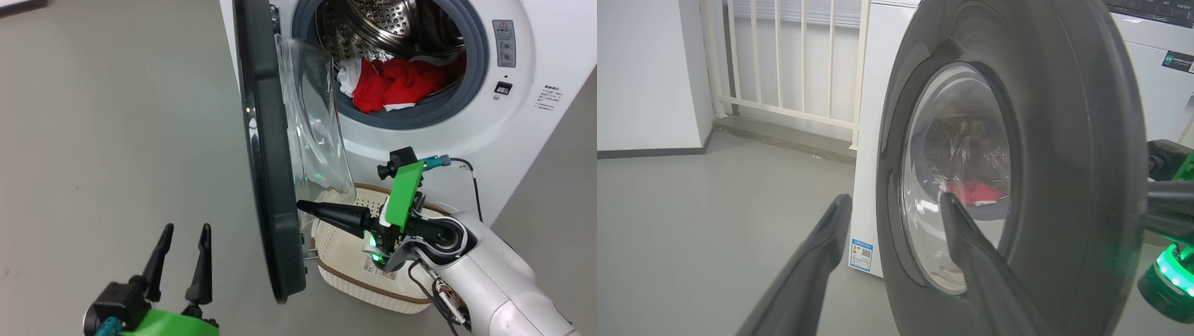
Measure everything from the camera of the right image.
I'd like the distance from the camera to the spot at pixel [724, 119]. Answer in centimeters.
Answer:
151.5 centimeters or so.
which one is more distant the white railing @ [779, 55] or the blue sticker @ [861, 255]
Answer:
The white railing lies farther out.
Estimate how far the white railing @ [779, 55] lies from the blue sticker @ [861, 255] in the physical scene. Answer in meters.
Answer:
Estimated: 1.272 meters.
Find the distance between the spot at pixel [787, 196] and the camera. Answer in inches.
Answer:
Its depth is about 42.6 inches.
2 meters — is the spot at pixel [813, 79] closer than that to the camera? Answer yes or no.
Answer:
yes
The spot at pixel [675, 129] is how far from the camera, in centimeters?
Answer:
Depth: 125.5 centimeters.
